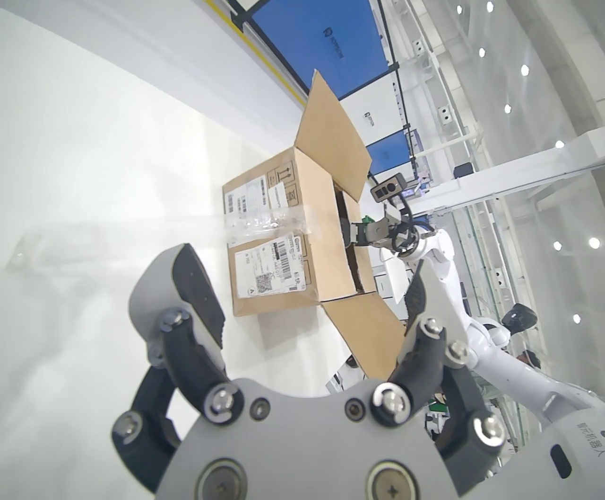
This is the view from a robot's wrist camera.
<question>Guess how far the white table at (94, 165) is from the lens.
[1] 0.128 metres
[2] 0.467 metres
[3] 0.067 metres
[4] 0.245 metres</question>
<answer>4</answer>
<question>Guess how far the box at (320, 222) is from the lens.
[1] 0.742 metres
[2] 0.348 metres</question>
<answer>2</answer>
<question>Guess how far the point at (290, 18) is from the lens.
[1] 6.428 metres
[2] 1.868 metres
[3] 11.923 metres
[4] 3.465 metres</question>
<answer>2</answer>
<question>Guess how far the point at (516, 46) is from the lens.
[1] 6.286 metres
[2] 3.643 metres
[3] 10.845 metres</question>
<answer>2</answer>
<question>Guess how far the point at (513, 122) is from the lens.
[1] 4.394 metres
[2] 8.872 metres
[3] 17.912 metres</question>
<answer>1</answer>
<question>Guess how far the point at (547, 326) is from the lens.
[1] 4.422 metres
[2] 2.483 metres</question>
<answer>1</answer>
